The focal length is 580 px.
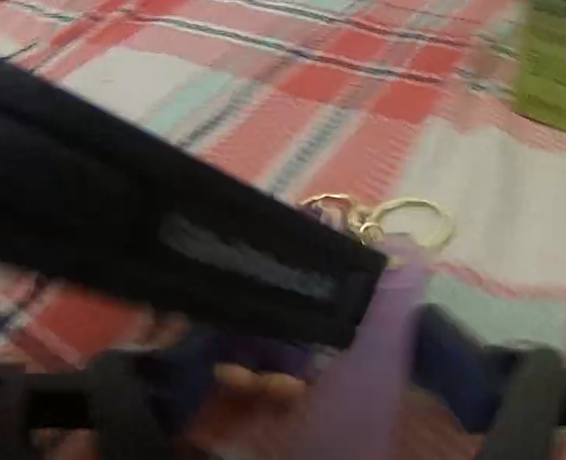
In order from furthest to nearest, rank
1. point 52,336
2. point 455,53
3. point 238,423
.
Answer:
point 455,53, point 52,336, point 238,423

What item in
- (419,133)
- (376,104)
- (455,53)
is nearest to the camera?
(419,133)

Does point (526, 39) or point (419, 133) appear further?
point (419, 133)

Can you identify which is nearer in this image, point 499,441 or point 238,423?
point 499,441

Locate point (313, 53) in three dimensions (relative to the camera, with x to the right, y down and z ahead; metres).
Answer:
(0.016, -0.094, 0.299)

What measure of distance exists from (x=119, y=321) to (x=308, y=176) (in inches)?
3.56

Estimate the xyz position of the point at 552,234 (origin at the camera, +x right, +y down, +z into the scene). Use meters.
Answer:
(0.089, 0.002, 0.178)

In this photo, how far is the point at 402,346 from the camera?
0.118 metres

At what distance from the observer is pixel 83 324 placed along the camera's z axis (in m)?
0.173

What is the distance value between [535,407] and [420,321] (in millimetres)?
46

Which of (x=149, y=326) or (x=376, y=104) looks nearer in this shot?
(x=149, y=326)

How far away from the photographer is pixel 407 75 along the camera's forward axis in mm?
272

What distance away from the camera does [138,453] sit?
0.220 feet

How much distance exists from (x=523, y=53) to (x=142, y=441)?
0.682ft

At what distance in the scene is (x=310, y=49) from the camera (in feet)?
0.996

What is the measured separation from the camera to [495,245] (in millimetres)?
178

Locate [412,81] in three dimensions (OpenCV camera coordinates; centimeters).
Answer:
(6.2, -7.1, 26.6)

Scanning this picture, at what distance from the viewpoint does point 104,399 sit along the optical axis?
8.0cm

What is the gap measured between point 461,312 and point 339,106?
0.127 m

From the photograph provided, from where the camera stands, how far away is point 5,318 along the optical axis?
0.578 feet

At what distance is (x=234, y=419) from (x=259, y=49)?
0.726 feet

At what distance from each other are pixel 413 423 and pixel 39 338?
4.54 inches

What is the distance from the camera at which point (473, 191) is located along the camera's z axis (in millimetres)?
200
